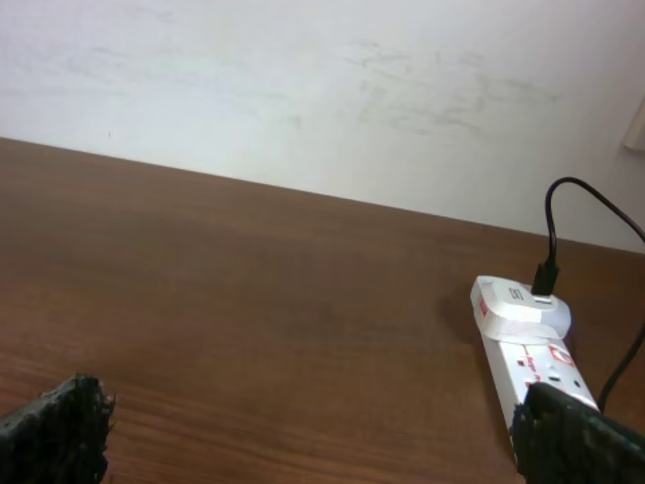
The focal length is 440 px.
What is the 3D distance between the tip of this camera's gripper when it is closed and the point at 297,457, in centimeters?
19.7

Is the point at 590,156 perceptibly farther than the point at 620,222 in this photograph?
No

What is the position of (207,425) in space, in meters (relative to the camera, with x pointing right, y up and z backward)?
(-0.073, -0.116, -0.274)

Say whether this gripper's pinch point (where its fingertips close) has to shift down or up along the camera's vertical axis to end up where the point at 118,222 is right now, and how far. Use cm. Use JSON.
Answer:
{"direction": "up", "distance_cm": 5.6}

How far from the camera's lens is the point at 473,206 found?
2.073ft

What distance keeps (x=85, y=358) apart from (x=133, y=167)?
0.376m

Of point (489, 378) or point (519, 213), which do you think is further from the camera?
point (519, 213)

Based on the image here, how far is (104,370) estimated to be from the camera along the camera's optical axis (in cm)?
29.9

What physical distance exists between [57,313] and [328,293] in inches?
9.06

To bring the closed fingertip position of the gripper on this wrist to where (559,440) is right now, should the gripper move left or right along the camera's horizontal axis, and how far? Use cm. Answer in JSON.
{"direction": "right", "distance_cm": 4.5}

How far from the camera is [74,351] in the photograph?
0.310 meters

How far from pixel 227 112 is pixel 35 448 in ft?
1.864

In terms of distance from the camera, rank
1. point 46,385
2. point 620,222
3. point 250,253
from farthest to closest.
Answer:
point 620,222 > point 250,253 > point 46,385

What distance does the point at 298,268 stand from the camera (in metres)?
0.453

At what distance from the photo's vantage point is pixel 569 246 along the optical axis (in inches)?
24.64

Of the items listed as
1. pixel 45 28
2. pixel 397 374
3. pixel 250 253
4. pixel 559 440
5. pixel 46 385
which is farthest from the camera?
pixel 45 28

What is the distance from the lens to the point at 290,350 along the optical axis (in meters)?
0.346

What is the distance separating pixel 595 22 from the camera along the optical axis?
0.519 metres

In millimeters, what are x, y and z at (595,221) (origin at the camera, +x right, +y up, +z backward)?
(396, 30, -632)

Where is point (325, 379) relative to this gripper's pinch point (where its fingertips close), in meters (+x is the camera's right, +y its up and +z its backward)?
(0.004, -0.068, -0.229)

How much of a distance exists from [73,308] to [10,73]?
1.457 ft

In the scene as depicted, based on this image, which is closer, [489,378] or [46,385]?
[46,385]

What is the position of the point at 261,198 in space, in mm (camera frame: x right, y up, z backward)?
(-82, 59, -587)

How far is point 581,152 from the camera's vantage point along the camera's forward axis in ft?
1.931

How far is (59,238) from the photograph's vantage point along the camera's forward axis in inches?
16.98

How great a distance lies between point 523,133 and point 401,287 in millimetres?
296

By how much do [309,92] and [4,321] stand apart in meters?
0.423
